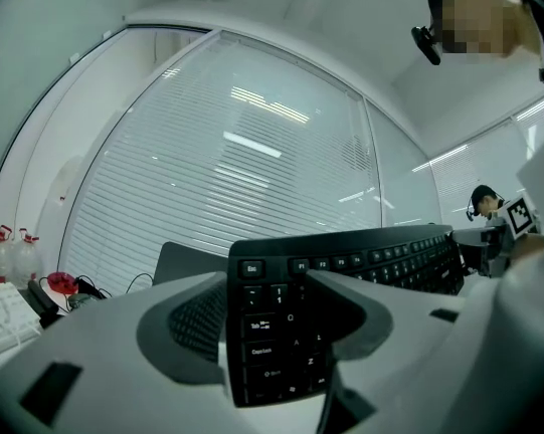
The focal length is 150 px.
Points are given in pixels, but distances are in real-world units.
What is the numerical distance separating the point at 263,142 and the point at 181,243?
1.497 feet

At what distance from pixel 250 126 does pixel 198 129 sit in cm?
20.3

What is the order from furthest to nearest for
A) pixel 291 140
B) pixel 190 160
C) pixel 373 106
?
pixel 373 106, pixel 291 140, pixel 190 160

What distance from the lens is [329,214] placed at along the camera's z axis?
58.5 cm

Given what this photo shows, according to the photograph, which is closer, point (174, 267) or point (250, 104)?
point (174, 267)

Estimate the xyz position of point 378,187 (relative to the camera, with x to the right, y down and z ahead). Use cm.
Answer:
(58.6, -15.1, 72.8)

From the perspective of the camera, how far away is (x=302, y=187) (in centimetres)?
56.3

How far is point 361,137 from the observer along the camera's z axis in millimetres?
798

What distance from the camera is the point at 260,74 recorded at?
617mm

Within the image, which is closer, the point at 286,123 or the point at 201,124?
the point at 201,124

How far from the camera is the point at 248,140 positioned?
518 mm

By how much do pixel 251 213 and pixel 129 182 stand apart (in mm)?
397

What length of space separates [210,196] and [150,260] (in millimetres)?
254

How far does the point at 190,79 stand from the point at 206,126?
30.3cm

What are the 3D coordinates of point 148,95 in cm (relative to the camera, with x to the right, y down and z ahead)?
(-49.3, -46.9, 38.1)

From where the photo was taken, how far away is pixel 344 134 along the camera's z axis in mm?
739

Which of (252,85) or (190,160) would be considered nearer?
(190,160)

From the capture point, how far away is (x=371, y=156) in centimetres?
77.6

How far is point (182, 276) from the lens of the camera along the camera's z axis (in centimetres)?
33.3

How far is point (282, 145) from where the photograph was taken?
22.38 inches

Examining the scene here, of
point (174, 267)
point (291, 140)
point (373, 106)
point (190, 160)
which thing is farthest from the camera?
point (373, 106)

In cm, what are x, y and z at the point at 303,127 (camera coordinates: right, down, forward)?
(15.1, -42.2, 63.3)

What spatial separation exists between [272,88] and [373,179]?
2.400 ft
